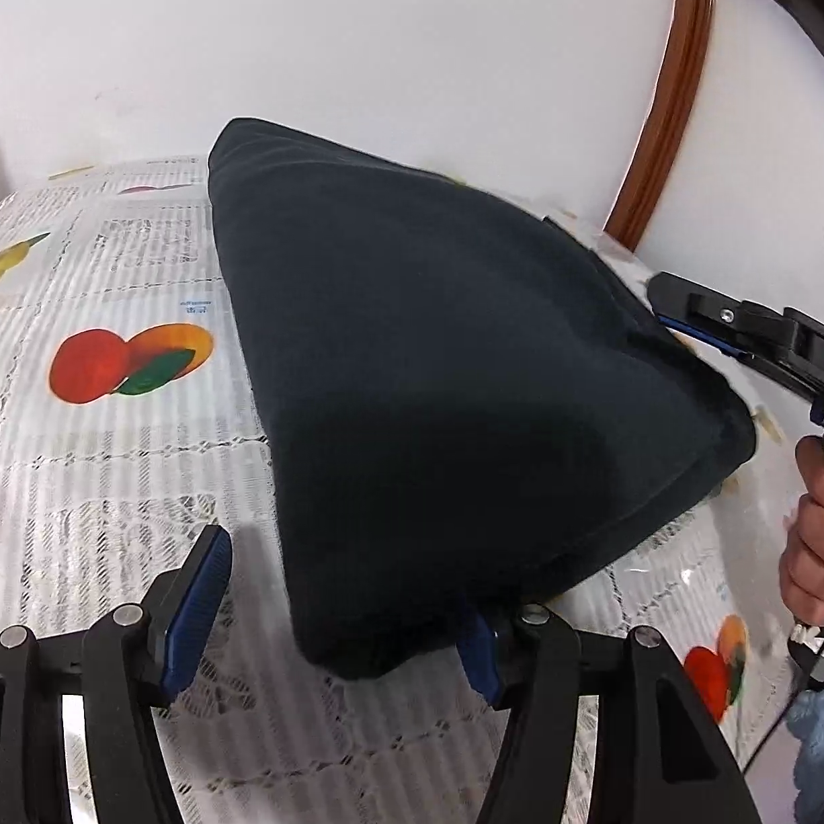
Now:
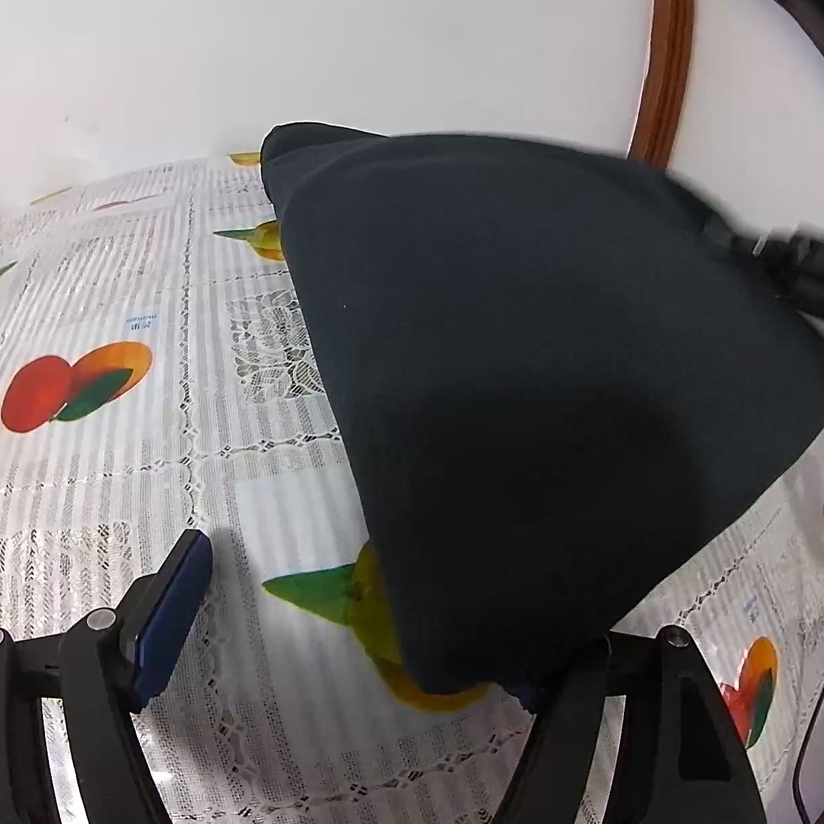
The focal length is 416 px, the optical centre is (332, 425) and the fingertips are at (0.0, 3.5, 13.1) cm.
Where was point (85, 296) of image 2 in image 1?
[130, 275]
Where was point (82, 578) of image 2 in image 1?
[165, 548]
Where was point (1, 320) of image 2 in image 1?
[35, 289]
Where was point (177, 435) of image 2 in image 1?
[251, 414]
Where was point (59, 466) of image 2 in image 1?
[127, 437]
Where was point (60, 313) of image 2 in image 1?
[105, 288]
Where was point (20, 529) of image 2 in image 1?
[87, 499]
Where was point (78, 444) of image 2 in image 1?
[146, 417]
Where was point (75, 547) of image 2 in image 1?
[156, 517]
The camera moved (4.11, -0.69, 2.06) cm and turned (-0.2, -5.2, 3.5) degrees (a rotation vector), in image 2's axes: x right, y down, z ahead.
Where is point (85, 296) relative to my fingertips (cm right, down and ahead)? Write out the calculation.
Same point in image 1: (130, 275)
Lens distortion: too large to triangulate
Depth by eye ≈ 21.1 cm
Right of the camera ≈ -15.0 cm
Down from the camera ≈ -7.9 cm
Offset = (right, down, depth) - fingertips = (-15.0, -7.9, 21.1) - (0.0, 3.5, 13.1) = (-15.0, -11.4, 8.0) cm
If I closed now, would that point be between the fingertips? no
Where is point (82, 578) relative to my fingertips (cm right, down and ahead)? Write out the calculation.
Same point in image 1: (165, 548)
Lens distortion: too large to triangulate
Depth by eye ≈ 11.3 cm
Right of the camera ≈ -8.3 cm
Down from the camera ≈ 5.1 cm
Offset = (right, down, depth) - fingertips = (-8.3, 5.1, 11.3) - (0.0, 3.5, 13.1) = (-8.3, 1.6, -1.8) cm
If I closed now, would that point be between the fingertips? no
